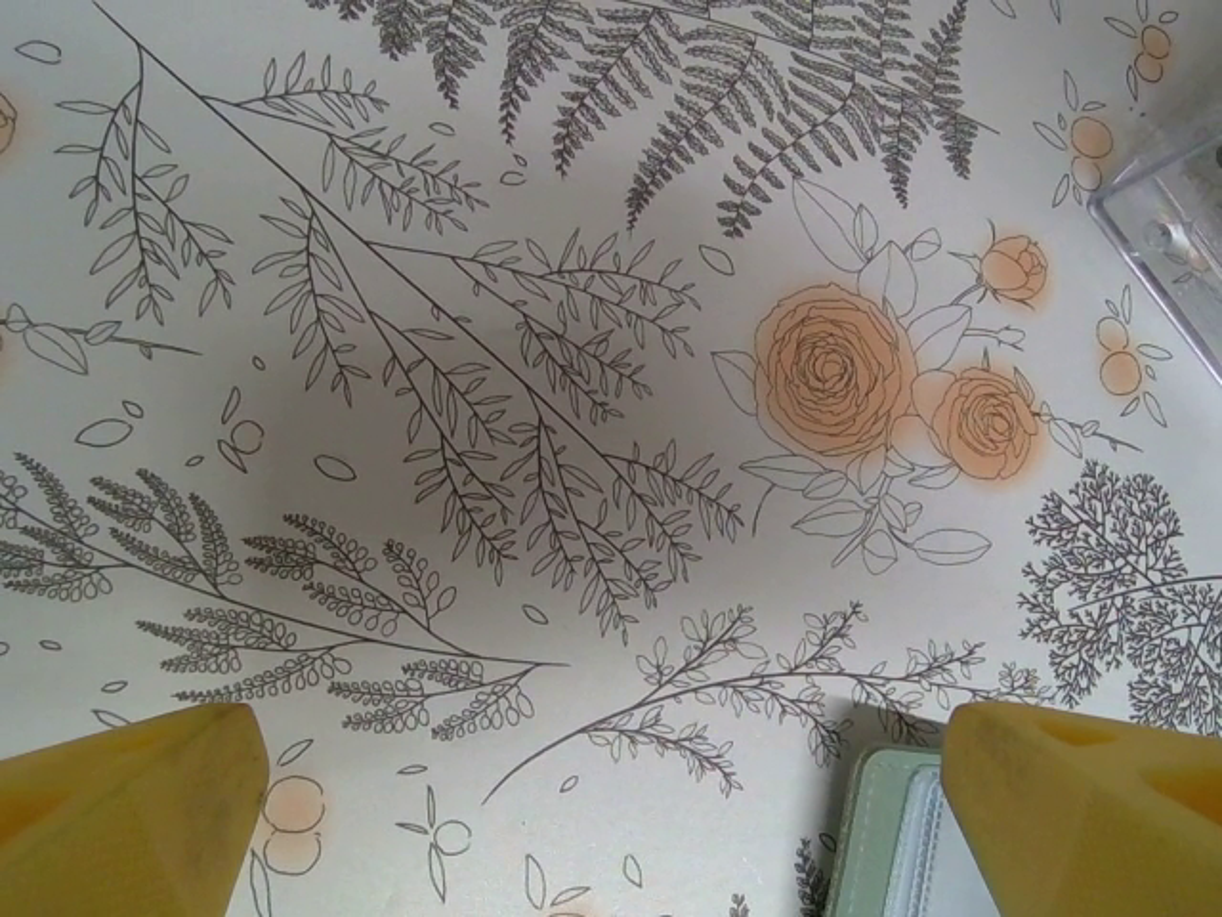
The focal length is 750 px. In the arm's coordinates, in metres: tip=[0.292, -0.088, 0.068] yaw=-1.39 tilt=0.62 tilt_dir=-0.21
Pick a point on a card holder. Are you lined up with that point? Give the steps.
Card holder: at (886, 839)
Going straight down, the gripper lands at: (556, 666)
Gap right in the picture ~ 0.067 m
Gap up in the picture ~ -0.038 m
Picture right, in the arm's axes = (cos(yaw), sin(yaw)) = (cos(-1.39), sin(-1.39)) = (0.180, -0.984)
Picture up, in the arm's axes = (-sin(yaw), cos(yaw)) = (0.984, 0.180)
Move = gap right * picture right + gap up * picture up = 0.067 * (0.180, -0.984) + (-0.038) * (0.984, 0.180) = (-0.025, -0.073) m
Goal = tip + move = (0.292, -0.088) + (-0.025, -0.073) = (0.267, -0.161) m
Length of the move = sqrt((-0.025)**2 + (-0.073)**2) = 0.077 m
Lined up (within 0.02 m)? 0.077 >= 0.02, so no
